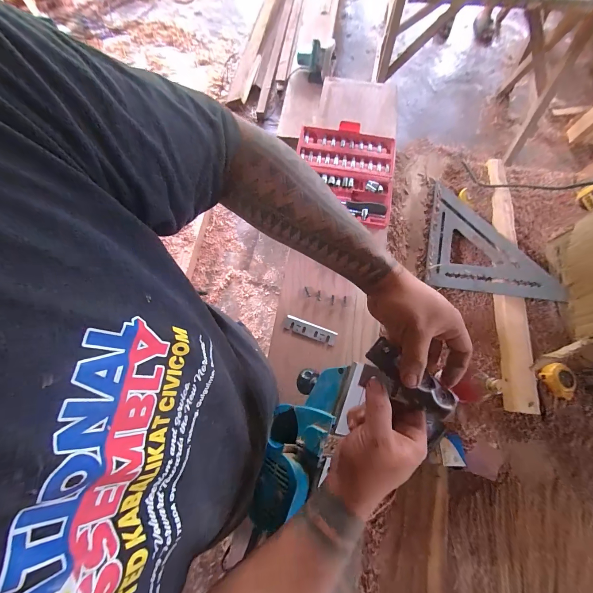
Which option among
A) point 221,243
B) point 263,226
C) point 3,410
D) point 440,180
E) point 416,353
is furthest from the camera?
point 221,243

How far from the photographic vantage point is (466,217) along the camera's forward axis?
28.67 inches

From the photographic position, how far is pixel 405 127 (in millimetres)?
1847

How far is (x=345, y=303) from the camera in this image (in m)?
0.60

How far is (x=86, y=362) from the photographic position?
15.3cm

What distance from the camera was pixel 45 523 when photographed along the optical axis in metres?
0.14

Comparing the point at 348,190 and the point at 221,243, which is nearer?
the point at 348,190

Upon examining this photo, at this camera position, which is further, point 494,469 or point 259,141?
point 494,469

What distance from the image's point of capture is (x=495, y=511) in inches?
21.91

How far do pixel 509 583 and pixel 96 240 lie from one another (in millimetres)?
840

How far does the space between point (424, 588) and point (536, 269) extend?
705 mm

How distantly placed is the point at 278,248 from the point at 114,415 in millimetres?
1426

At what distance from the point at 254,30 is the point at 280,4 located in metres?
0.33

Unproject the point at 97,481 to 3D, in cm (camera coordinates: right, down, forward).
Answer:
(-10.9, 10.2, 15.3)

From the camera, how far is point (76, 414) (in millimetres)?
148

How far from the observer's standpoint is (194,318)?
243 mm

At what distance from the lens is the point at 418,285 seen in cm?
30.9

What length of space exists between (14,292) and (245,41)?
8.098 ft

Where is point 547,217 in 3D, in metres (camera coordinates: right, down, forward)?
(0.648, -0.205, 0.720)

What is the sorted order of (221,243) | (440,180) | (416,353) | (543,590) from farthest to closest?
(221,243)
(440,180)
(543,590)
(416,353)

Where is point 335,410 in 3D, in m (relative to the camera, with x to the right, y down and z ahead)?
(0.057, 0.167, 0.408)

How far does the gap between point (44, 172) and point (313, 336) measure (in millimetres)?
488

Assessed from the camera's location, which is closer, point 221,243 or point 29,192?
point 29,192
